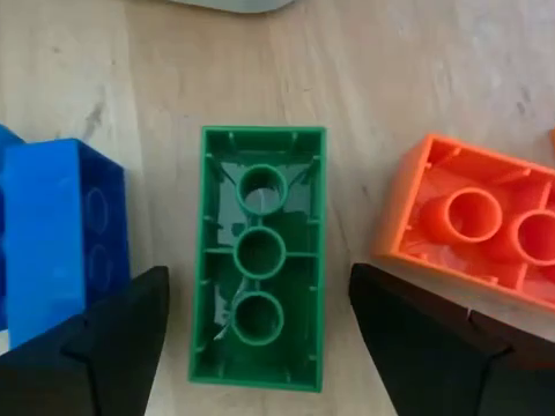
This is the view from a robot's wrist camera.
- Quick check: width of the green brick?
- 31 mm
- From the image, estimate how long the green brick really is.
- 62 mm
